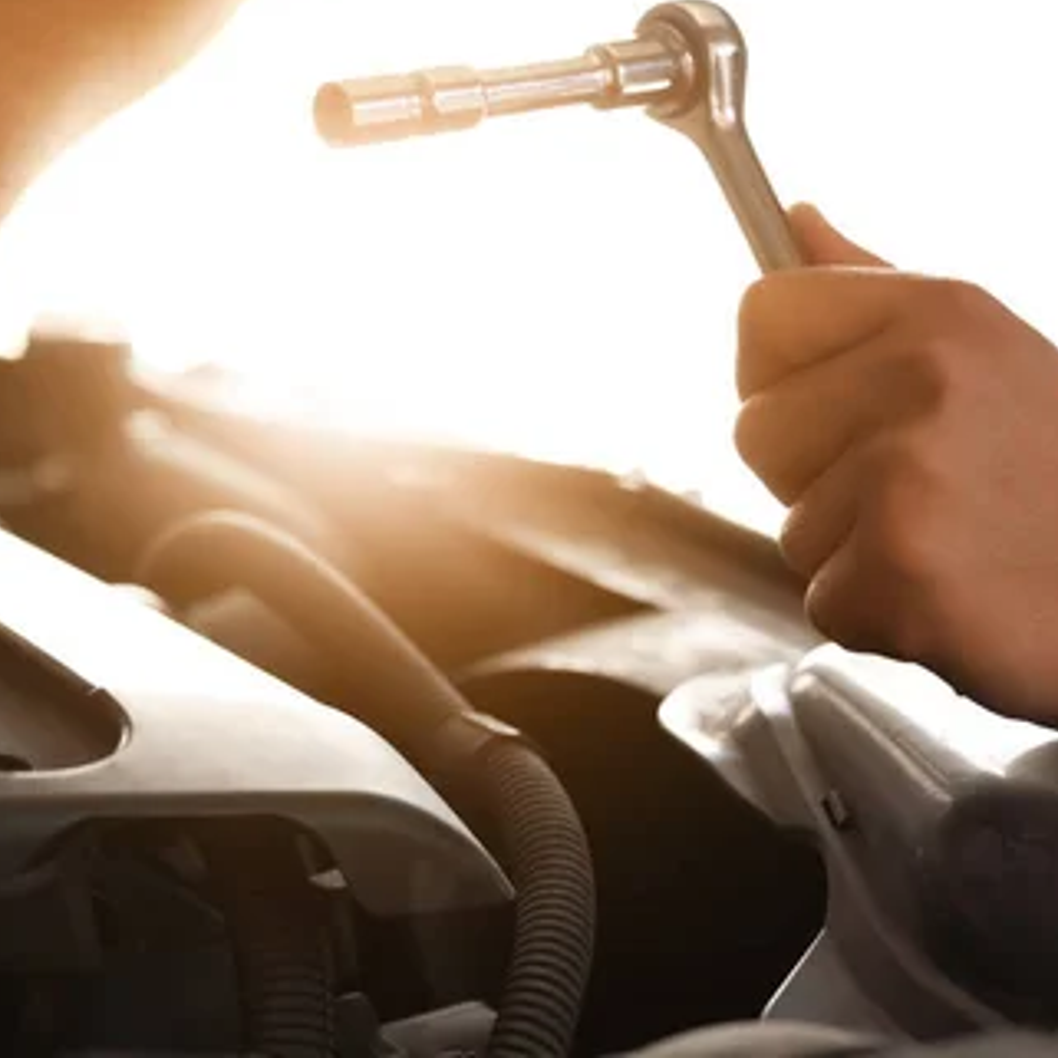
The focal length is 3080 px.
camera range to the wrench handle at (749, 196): 85.3 cm
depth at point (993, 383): 79.7 cm
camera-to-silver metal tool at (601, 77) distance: 82.5 cm
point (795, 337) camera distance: 82.8 cm
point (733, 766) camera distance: 85.1 cm
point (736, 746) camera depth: 85.6 cm
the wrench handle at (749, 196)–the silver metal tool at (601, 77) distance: 6.1 cm
